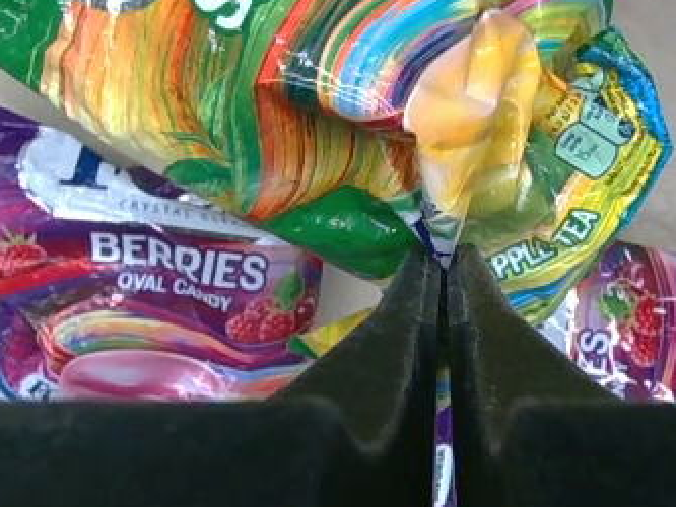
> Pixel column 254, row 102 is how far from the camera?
0.128 meters
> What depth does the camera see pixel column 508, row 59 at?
0.129 meters
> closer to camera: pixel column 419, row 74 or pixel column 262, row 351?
pixel column 419, row 74
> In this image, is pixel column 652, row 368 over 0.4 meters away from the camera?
no
